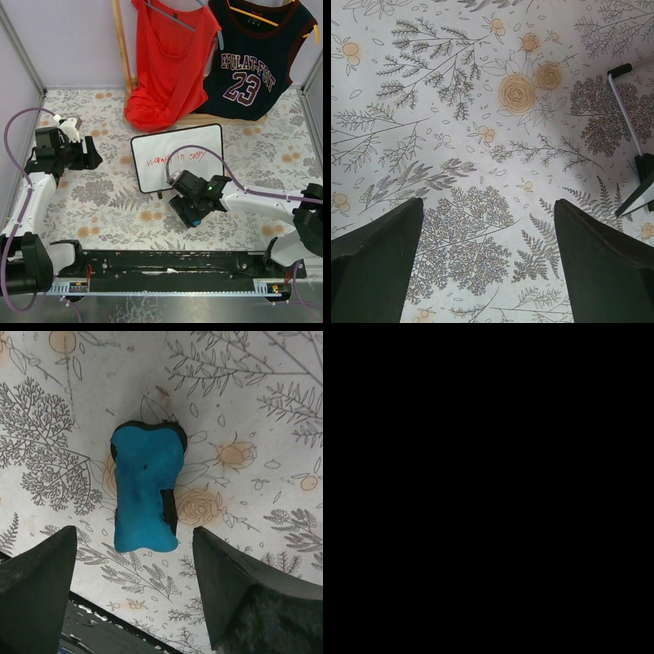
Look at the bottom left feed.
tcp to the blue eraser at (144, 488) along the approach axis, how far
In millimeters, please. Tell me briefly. That'd be 15 mm.
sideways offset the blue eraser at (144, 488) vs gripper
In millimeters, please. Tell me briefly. Roughly 5 mm to the right for the blue eraser at (144, 488).
